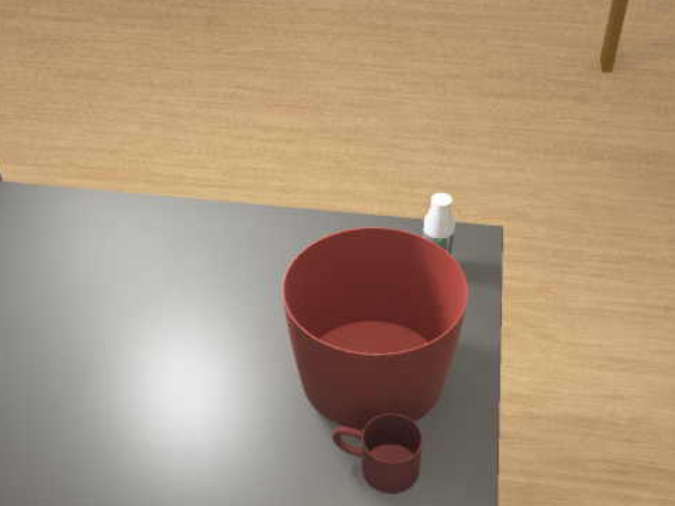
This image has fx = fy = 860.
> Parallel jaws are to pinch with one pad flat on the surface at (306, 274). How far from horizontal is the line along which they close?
Approximately 4°.
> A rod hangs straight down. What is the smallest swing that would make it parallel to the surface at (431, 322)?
Approximately 8°.
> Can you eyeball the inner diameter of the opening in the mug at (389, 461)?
Approximately 7.2 cm.
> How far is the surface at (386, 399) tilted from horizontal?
Approximately 83°.
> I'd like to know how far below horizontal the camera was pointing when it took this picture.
Approximately 41°.
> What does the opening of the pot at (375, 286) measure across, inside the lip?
Approximately 23.4 cm.
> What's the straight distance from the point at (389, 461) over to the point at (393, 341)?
Approximately 21.1 cm.
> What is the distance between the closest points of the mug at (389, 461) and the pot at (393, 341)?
Approximately 1.4 cm.
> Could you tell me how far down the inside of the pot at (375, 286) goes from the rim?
Approximately 16.6 cm.
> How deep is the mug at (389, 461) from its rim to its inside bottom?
Approximately 6.1 cm.
